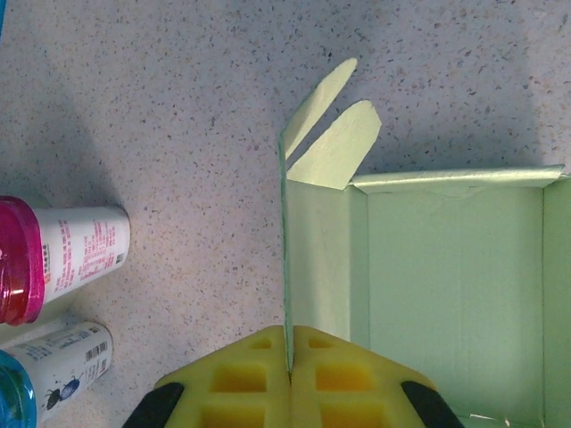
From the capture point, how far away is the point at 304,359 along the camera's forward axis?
7.2cm

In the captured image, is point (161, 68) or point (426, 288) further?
point (161, 68)

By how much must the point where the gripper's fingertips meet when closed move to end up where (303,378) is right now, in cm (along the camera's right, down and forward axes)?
(0.2, -0.5, -2.8)

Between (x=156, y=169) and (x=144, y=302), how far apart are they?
0.441ft

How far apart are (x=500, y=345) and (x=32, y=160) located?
0.467m

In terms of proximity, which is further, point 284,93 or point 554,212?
point 284,93

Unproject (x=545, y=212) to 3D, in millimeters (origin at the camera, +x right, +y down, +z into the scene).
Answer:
(142, -3, 189)

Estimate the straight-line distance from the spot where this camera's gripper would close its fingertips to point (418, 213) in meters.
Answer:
0.149

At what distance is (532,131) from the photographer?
191mm

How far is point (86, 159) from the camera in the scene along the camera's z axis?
1.132 feet

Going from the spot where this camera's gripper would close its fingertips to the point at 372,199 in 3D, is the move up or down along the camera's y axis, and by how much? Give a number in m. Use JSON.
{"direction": "up", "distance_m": 0.046}

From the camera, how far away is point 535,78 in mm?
187

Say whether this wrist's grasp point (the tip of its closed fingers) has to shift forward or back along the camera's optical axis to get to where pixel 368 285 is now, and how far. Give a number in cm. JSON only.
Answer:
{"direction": "forward", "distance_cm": 13.5}

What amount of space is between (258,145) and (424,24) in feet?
0.435

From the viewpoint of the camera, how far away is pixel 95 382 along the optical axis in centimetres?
40.3

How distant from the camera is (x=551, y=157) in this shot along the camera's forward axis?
18.9cm

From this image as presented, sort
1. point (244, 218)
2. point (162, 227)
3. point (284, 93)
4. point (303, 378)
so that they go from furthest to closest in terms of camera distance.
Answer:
point (162, 227), point (244, 218), point (284, 93), point (303, 378)

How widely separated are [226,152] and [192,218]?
0.223ft

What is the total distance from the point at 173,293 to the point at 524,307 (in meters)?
0.274

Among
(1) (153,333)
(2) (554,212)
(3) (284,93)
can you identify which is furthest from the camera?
(1) (153,333)

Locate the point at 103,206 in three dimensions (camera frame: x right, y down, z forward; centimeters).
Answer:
(-16.8, -1.0, 32.0)

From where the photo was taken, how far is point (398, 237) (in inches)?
8.63

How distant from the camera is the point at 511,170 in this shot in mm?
175

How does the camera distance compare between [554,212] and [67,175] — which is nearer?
[554,212]

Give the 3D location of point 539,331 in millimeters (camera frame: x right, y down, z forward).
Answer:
(144, 65, 196)

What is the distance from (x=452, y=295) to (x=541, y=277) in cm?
4.7

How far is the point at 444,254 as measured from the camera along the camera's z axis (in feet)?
0.689
